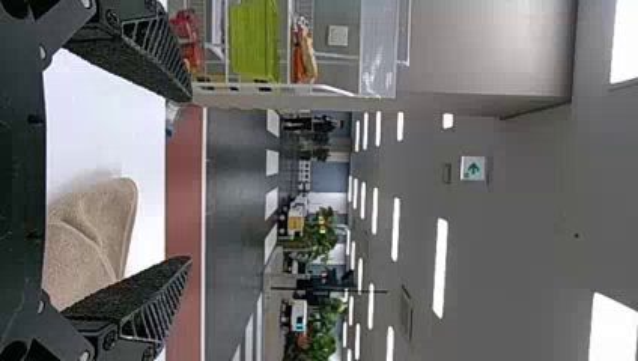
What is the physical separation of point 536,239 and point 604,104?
1037 mm

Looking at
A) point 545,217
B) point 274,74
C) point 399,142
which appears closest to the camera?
point 274,74

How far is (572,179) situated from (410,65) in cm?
128.1

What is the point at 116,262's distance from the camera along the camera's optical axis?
409 mm

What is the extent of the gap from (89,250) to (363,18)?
1.644 m

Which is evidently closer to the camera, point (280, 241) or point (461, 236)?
point (461, 236)

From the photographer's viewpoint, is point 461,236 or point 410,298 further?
point 410,298

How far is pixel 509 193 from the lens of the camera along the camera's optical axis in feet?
9.115

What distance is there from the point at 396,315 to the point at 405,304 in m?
0.730

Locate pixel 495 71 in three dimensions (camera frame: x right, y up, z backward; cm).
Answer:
(114.1, 69.7, -209.1)

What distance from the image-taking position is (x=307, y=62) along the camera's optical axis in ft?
4.714

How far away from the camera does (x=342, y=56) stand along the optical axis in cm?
202.5

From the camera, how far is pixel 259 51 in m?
1.447

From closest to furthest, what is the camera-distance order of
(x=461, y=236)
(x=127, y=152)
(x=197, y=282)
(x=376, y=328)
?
1. (x=127, y=152)
2. (x=197, y=282)
3. (x=461, y=236)
4. (x=376, y=328)

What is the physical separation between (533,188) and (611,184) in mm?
655

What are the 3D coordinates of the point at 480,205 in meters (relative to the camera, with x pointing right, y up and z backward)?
(1.622, -0.264, -3.258)

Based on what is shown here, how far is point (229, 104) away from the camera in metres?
2.696

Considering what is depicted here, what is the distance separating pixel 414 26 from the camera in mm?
2076

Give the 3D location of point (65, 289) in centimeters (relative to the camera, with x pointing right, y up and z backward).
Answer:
(-24.1, -10.5, -30.6)

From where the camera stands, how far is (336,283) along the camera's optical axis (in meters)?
6.863

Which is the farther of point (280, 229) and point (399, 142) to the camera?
point (280, 229)

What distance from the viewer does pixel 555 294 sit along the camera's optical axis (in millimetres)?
2201

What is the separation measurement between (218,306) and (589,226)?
3479mm
